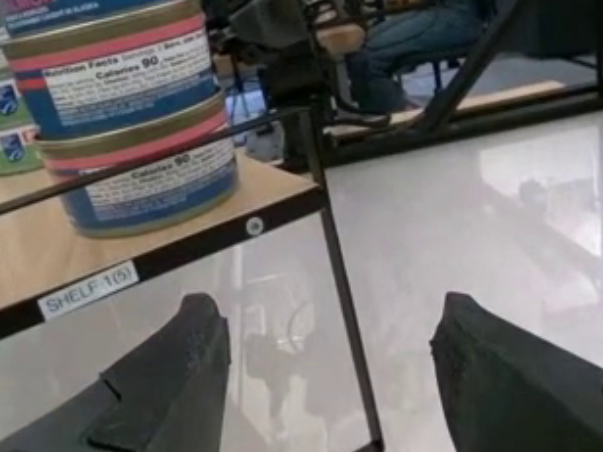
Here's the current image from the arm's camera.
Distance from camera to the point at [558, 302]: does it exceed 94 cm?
no
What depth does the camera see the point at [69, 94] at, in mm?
about 228 mm
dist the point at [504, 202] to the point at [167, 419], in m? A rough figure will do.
about 0.47 m
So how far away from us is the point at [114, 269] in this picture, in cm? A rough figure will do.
about 22 cm
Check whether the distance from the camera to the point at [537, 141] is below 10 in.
no
